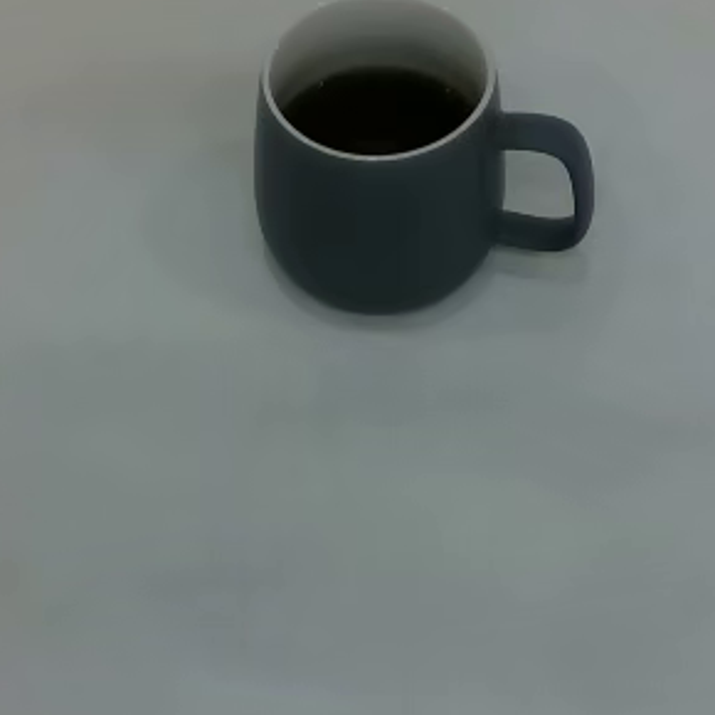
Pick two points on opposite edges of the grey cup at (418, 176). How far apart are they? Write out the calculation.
Physical size ≈ 10.8 cm
Opposite edges: (347, 1), (462, 282)
Size in pixels = √((462 − 347)² + (282 − 1)²) = 304 px
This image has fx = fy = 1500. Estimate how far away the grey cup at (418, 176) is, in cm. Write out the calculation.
Distance from the camera = focal length × physical size / size in pixels = 1500 × 10.8 / 304 = 53.3 cm
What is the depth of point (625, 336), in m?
0.561
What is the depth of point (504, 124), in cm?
52.2
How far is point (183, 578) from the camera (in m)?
0.512
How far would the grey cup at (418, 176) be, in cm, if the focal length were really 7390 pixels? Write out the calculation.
Distance from the camera = focal length × physical size / size in pixels = 7390 × 10.8 / 304 = 262.5 cm
